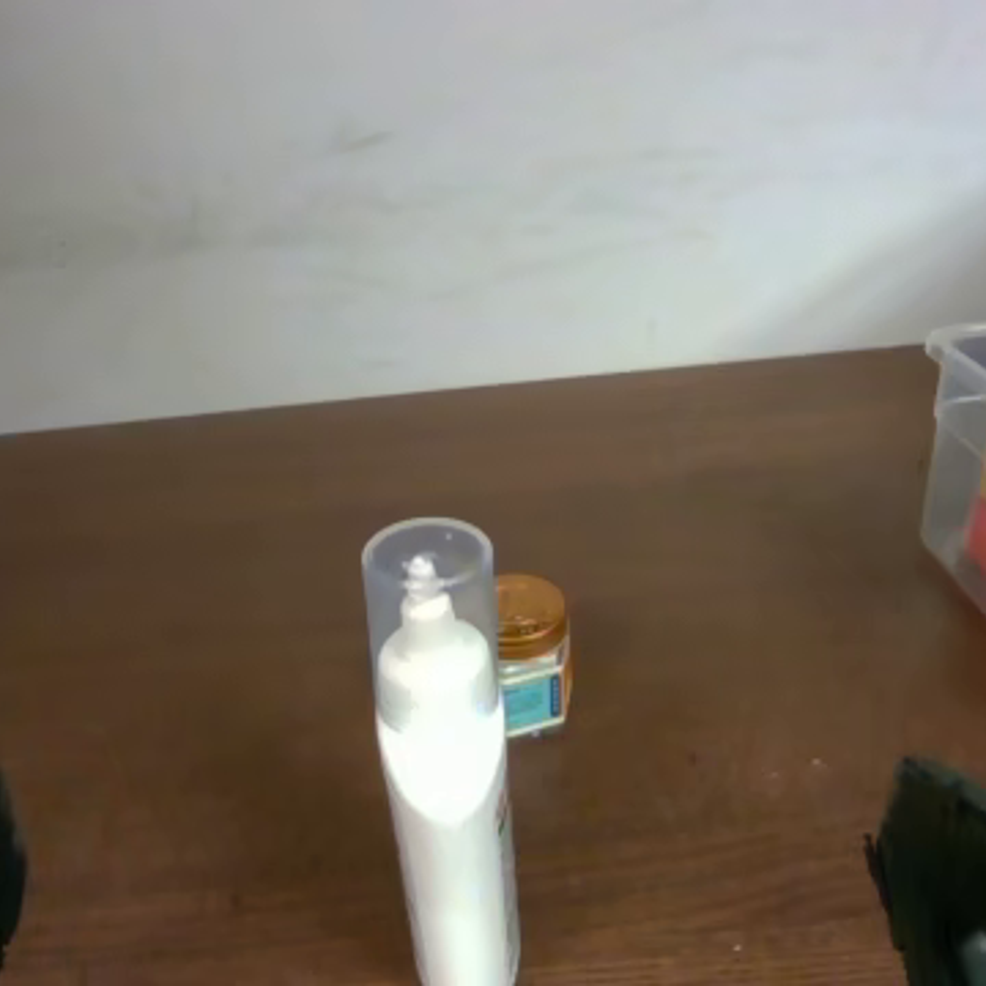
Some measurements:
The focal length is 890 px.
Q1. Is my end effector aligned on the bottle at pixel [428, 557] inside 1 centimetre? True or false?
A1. false

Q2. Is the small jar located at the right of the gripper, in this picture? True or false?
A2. true

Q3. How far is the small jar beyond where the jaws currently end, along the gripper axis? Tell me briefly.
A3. Around 19.8 centimetres to go.

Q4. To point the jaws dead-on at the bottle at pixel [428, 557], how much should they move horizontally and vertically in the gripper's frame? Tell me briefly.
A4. Shift 0.5 centimetres left and 2.4 centimetres down.

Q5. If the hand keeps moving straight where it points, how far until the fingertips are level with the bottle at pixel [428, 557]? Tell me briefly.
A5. Approximately 9.5 centimetres.

